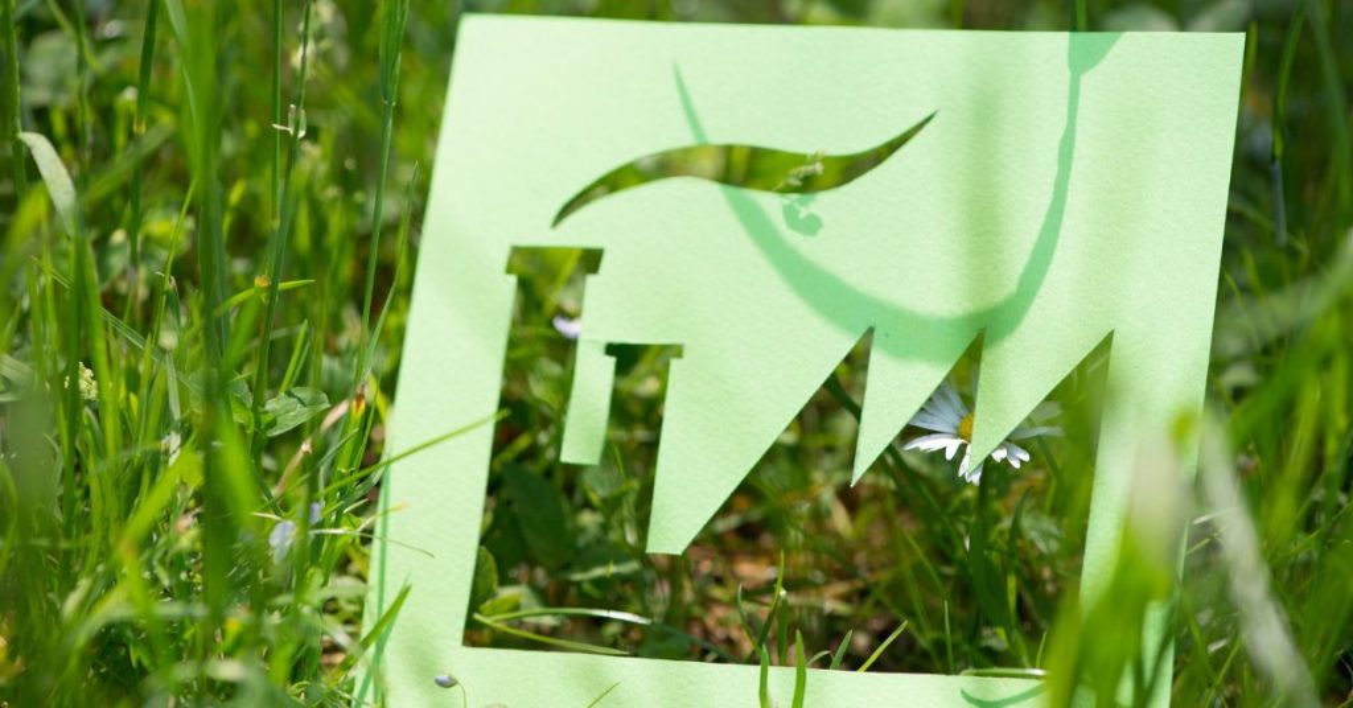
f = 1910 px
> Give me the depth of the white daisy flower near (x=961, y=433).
26.5 centimetres
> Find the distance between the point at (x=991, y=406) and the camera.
26.1 centimetres
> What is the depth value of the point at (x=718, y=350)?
27.4 centimetres
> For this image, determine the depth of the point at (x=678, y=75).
29.1 centimetres
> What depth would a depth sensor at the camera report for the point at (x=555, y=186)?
28.7 centimetres
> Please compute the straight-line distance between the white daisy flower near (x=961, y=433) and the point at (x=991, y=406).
0.6 centimetres
